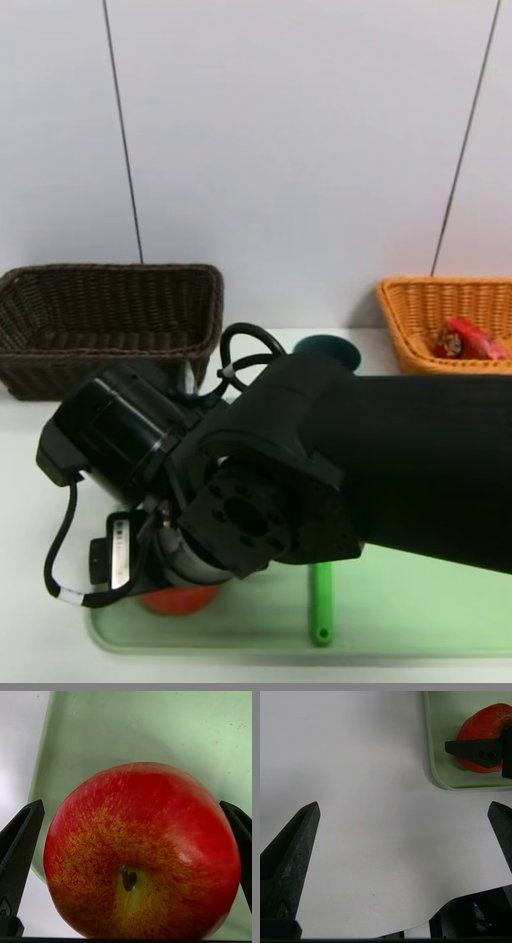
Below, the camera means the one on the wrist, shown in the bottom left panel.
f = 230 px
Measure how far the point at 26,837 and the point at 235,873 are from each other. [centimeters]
Estimated: 8.4 cm.

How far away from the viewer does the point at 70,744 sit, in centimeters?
Estimated at 13.8 cm.

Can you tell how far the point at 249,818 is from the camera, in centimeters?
Somewhere near 11.1 cm.

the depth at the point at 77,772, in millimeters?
The depth is 140 mm.

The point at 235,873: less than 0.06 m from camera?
No

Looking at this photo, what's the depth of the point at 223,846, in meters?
It's about 0.074 m away.

